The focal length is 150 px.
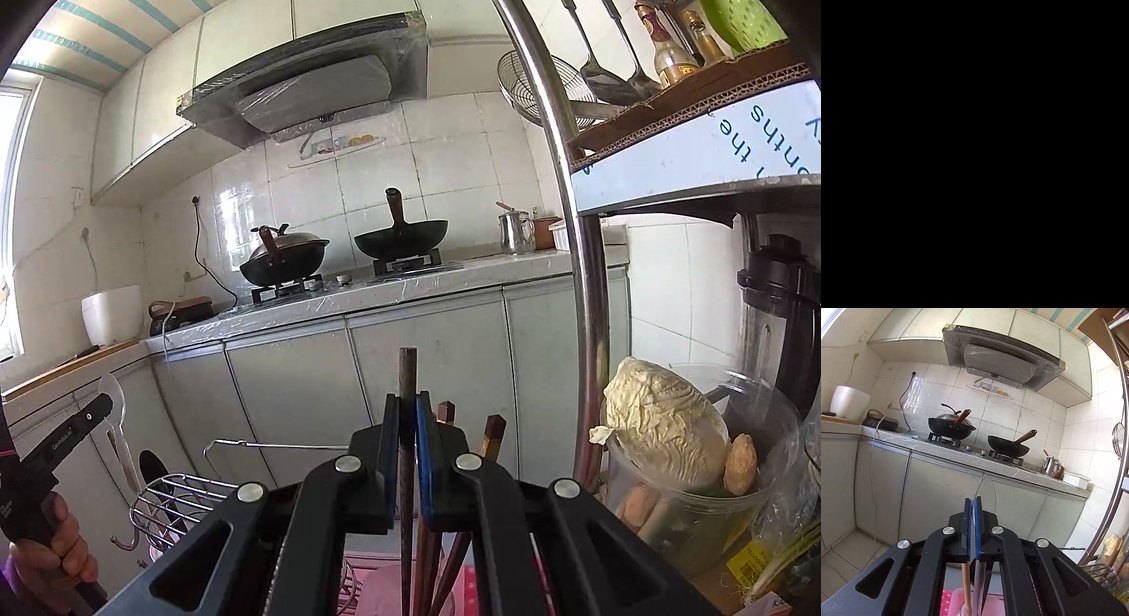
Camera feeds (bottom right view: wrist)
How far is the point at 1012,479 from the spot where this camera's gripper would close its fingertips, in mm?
638

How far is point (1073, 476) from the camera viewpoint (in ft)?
2.60

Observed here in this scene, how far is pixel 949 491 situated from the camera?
72.7cm

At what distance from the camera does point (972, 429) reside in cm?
96.8

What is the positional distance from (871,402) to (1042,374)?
1643mm

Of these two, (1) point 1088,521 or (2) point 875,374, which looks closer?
(1) point 1088,521

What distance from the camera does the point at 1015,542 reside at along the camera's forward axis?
67 millimetres

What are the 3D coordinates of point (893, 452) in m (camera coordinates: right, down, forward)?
(-0.435, -0.050, 0.689)

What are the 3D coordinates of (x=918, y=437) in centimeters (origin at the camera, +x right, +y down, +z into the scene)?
(-36.5, -16.3, 89.5)

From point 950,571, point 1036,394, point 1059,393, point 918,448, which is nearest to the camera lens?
point 918,448

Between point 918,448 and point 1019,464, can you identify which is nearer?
point 918,448

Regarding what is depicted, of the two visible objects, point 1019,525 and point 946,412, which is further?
point 946,412

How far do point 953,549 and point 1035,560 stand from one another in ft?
0.15

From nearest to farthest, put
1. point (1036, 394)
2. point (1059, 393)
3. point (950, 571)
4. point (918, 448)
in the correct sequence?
point (918, 448) → point (950, 571) → point (1059, 393) → point (1036, 394)

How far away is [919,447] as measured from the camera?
2.257 feet

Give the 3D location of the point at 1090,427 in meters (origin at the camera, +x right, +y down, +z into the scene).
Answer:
(0.936, -0.282, 0.885)

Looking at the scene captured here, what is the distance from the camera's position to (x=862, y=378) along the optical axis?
92.2 centimetres

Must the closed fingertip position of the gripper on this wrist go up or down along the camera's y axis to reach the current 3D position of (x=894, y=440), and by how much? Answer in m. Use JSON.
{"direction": "up", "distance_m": 0.154}

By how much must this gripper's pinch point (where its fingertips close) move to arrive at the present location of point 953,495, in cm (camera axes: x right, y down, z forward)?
(-10.8, 13.4, 60.0)

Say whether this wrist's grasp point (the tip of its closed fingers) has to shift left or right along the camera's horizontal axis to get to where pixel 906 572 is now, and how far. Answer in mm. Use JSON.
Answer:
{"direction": "left", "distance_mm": 30}

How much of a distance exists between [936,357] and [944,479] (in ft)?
3.56

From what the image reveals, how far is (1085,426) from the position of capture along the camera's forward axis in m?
0.94

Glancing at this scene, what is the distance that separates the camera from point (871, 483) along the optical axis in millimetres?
699

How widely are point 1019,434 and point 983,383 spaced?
573 millimetres

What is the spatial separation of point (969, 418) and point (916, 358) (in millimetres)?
832

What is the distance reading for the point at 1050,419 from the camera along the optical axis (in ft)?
4.17

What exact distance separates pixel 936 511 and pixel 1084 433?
125.4cm
